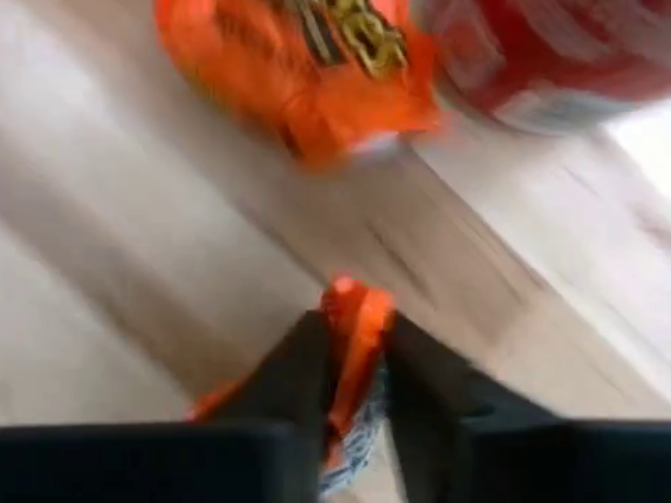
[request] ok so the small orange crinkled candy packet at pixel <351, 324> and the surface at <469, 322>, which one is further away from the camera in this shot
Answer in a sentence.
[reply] Comparing the surface at <469, 322> and the small orange crinkled candy packet at pixel <351, 324>, the more distant object is the surface at <469, 322>.
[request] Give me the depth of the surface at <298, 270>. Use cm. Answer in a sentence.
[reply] The estimated depth of the surface at <298, 270> from the camera is 12.0 centimetres.
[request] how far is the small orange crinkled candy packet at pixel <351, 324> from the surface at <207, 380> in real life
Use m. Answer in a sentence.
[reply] The 3D distance between the surface at <207, 380> and the small orange crinkled candy packet at pixel <351, 324> comes to 0.047 metres.
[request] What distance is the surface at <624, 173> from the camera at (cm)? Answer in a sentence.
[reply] Looking through the camera, the surface at <624, 173> is about 13.1 centimetres away.
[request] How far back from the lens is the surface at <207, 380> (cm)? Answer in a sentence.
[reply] Looking through the camera, the surface at <207, 380> is about 11.7 centimetres away.
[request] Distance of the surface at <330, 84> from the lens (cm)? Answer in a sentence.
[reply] In camera coordinates, the surface at <330, 84> has a depth of 9.4 centimetres.
